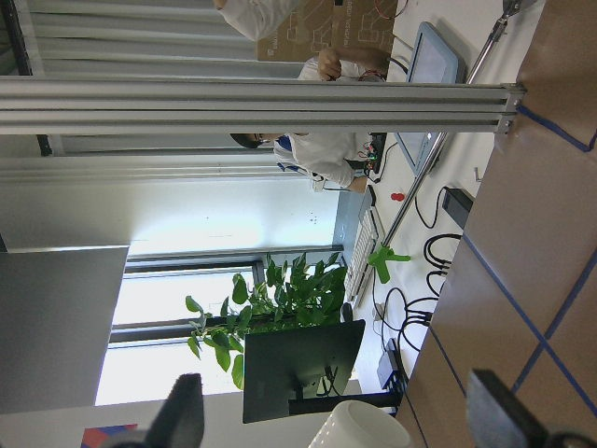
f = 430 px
Who's closer to the camera, the spot at x=387, y=347 or the spot at x=555, y=410? spot at x=555, y=410
Find the depth of the spot at x=325, y=395. (Unit: centimetres) 132.7
Judging from the image, how far is the spot at x=387, y=347 from the spot at x=344, y=335? (Unit: centimetres) 22.0
Distance of the spot at x=286, y=412 from the lens? (Unit: centimetres) 134.5
What depth does the camera see the spot at x=582, y=287 at? (Unit: centimetres) 51.5
If I drew a straight line from the spot at x=545, y=367 to the spot at x=286, y=412, how long would it be? (Unit: centimetres) 93.4
